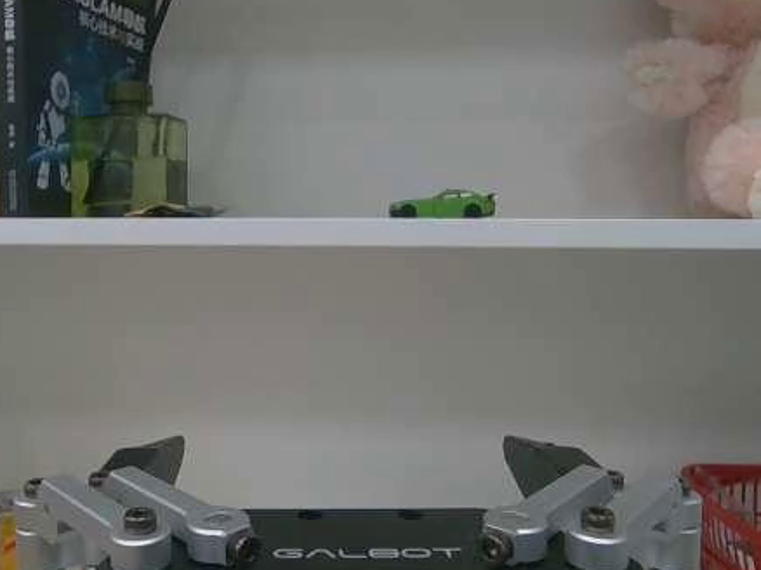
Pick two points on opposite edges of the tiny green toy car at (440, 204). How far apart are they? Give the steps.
Real size ≈ 8.0 cm
Edges: (391, 204), (496, 204)
Size in pixels = 496 - 391 = 105 px
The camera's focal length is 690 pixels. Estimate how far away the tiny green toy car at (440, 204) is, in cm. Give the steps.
Distance from the camera = focal length * real size / size in pixels = 690 * 8.0 / 105 = 52.6 cm
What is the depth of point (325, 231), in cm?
44.5
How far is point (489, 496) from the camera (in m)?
0.693
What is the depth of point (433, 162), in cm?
66.8
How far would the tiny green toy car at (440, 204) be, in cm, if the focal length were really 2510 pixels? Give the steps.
Distance from the camera = focal length * real size / size in pixels = 2510 * 8.0 / 105 = 191.2 cm
